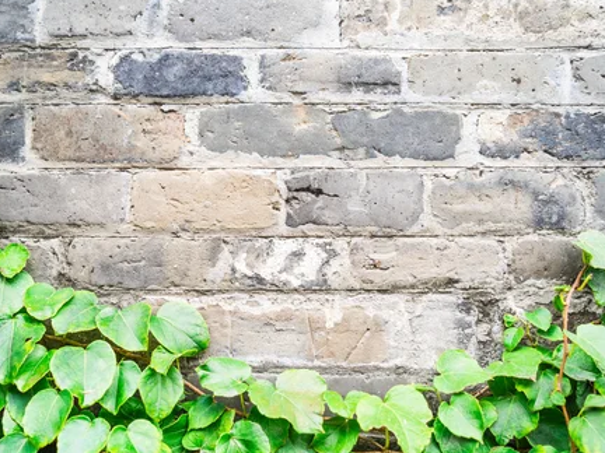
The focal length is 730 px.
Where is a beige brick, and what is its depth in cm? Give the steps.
Location: (108, 134)
Edges: (34, 132), (184, 136)
Size in pixels = √((184 − 34)² + (136 − 132)²) = 150 px
True size ≈ 20.0 cm
Distance from the camera = focal length × true size / size in pixels = 730 × 20.0 / 150 = 97.3 cm
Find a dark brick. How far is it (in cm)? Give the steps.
Location: (179, 74)
Edges: (114, 74), (244, 74)
Size in pixels = 244 − 114 = 130 px
True size ≈ 17.4 cm
Distance from the camera = focal length × true size / size in pixels = 730 × 17.4 / 130 = 97.7 cm
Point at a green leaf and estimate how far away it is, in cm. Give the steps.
Location: (293, 399)
Edges: (251, 386), (322, 407)
Size in pixels = √((322 − 251)² + (407 − 386)²) = 74 px
True size ≈ 9.0 cm
Distance from the camera = focal length × true size / size in pixels = 730 × 9.0 / 74 = 88.8 cm
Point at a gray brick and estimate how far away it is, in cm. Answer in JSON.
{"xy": [583, 134], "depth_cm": 97.7}
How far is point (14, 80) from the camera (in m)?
0.982
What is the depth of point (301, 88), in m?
0.977
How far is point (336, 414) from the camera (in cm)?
90.1
